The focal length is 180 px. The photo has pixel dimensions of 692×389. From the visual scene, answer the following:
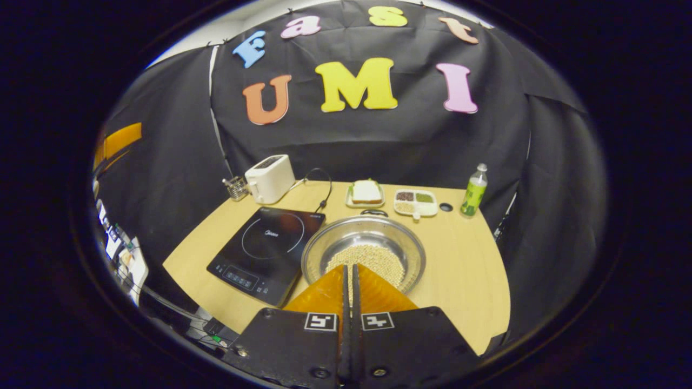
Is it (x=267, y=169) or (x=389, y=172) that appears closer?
(x=267, y=169)

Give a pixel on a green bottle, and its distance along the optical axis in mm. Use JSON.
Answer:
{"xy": [474, 190], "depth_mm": 444}

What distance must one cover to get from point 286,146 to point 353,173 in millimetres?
383

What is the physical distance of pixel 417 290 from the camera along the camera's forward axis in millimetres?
331

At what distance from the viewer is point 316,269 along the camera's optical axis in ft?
1.222

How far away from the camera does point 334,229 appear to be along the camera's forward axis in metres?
0.450

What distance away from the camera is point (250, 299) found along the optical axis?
1.028 ft

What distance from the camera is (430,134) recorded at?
2.252 ft

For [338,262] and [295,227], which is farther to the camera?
[295,227]

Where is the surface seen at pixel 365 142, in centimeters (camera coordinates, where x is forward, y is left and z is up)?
(78.6, -8.4, 30.1)

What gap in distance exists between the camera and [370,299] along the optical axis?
0.091m

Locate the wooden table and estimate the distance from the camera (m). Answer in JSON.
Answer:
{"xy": [465, 269], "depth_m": 0.347}

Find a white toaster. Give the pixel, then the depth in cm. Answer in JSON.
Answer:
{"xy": [271, 178], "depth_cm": 64.5}

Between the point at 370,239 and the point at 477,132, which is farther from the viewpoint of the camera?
the point at 477,132

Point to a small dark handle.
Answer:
(372,212)

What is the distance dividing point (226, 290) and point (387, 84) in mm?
1038

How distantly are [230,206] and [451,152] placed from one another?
1.088 m

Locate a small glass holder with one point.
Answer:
(236,187)

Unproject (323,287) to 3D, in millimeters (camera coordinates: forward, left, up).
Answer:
(105, 17, -70)

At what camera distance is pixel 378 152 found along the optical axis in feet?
2.627

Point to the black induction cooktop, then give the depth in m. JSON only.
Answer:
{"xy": [268, 246], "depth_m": 0.419}

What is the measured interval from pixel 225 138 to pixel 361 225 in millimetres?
899

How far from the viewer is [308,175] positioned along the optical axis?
896 millimetres
